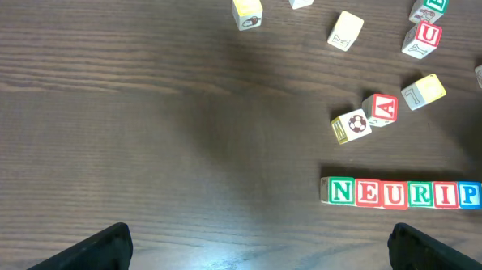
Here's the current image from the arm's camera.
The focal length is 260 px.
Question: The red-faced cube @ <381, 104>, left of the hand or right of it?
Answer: Hmm, right.

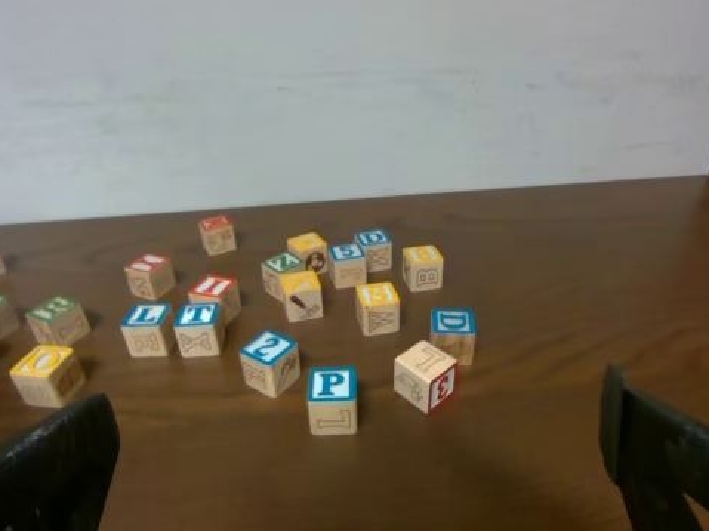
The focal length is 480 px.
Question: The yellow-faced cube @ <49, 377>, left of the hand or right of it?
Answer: Hmm, left.

